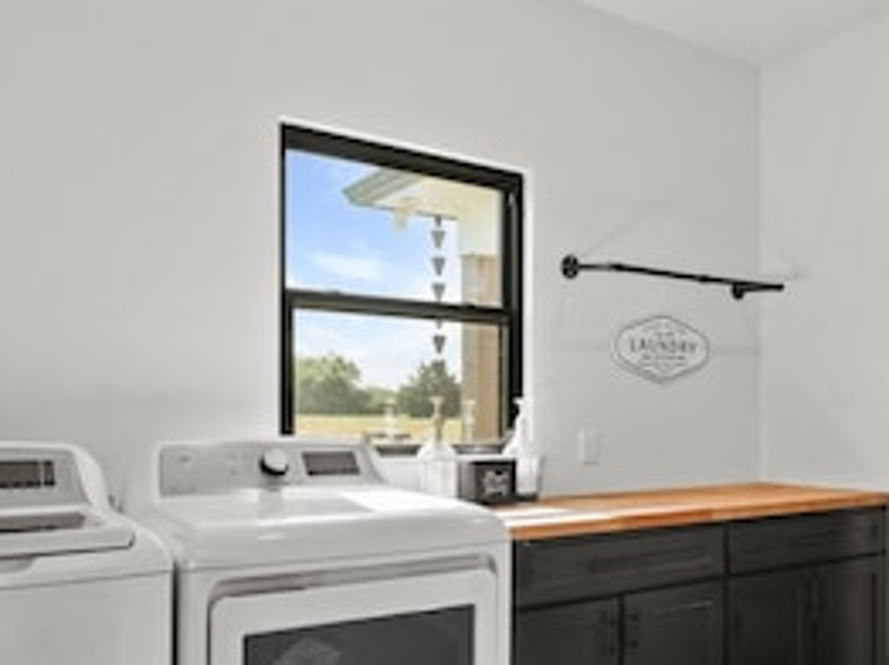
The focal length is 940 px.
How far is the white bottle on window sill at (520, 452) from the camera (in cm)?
297.6
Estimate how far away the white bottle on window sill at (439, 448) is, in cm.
271.1
